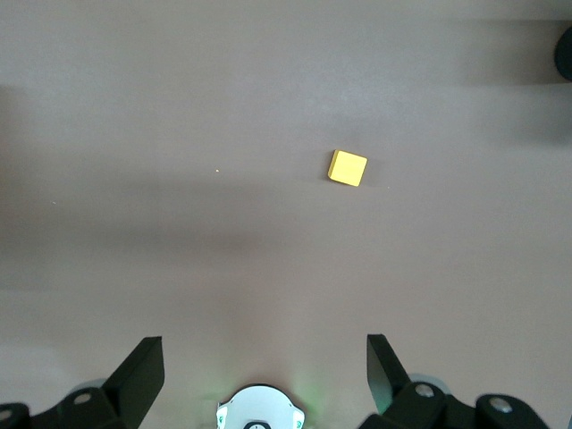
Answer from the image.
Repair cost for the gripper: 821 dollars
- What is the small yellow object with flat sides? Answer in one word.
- Block
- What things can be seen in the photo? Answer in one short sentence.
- A yellow block on a grey surface, black gripper fingers, a rounded white object at the bottom edge and part of a dark object at the right edge.
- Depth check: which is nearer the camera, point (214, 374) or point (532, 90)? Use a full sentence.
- Of point (214, 374) and point (532, 90), the camera is closer to point (532, 90).
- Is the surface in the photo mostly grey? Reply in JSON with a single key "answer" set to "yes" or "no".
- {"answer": "yes"}
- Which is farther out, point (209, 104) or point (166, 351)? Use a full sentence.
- Of point (209, 104) and point (166, 351), the more distant from the viewpoint is point (166, 351).
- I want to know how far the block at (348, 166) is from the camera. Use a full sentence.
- From where the picture was taken, the block at (348, 166) is about 57.7 cm away.
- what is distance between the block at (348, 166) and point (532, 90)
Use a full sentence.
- The block at (348, 166) and point (532, 90) sit about 34.7 cm from each other.
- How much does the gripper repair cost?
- 821 dollars
